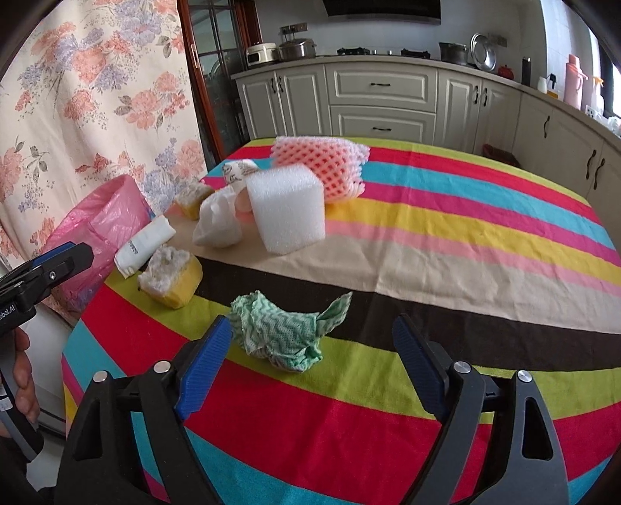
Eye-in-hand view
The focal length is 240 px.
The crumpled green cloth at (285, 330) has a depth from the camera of 13.7 centimetres.
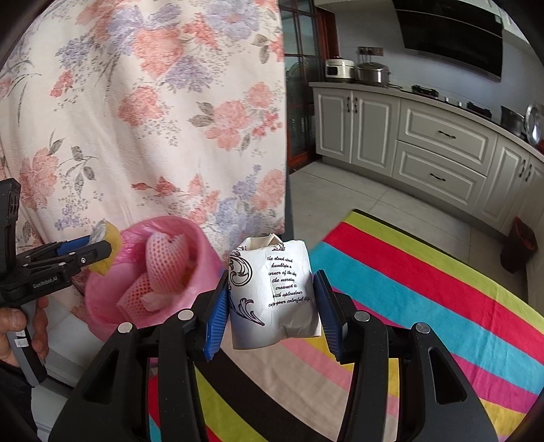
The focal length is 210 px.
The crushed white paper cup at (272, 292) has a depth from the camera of 9.8 centimetres.
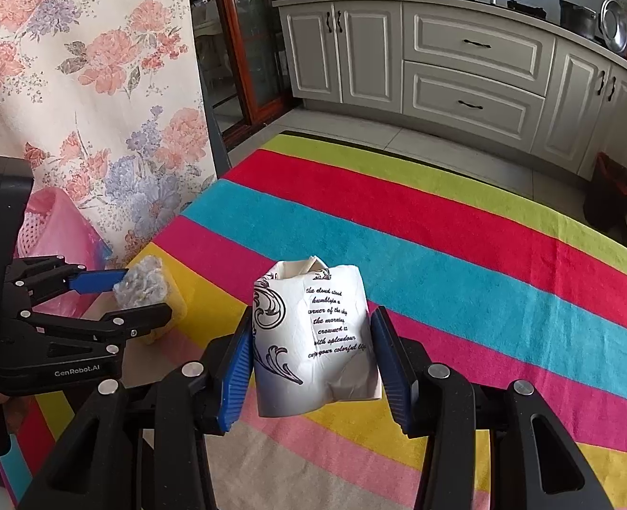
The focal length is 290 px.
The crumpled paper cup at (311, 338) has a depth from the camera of 10.1 centimetres.
